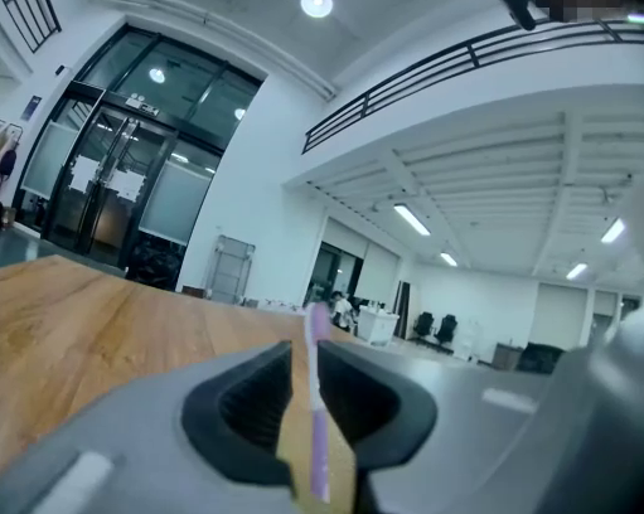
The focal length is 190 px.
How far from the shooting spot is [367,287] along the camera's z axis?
478.0cm

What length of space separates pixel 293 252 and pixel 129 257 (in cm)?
246.4

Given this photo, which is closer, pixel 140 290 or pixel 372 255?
pixel 140 290

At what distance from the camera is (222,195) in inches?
92.97

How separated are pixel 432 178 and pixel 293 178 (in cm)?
187.6

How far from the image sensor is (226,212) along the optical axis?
2411mm

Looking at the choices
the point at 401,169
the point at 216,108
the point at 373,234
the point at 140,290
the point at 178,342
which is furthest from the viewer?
the point at 373,234

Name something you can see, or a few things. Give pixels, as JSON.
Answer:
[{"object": "pink-and-white toothbrush", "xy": [318, 422]}]

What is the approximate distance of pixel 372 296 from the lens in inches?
193.11

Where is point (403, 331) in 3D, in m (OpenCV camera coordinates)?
(2.222, 2.006, 4.833)

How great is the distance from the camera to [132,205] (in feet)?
5.792

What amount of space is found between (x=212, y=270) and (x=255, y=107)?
2662 millimetres

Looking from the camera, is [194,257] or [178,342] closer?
[178,342]

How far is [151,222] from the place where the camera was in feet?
6.518

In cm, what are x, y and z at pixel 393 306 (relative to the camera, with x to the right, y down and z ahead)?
(205.1, 141.1, 525.7)

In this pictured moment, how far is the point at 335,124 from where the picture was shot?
2.421 metres

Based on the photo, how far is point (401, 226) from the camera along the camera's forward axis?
373.9 cm

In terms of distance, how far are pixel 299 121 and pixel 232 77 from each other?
1507 mm
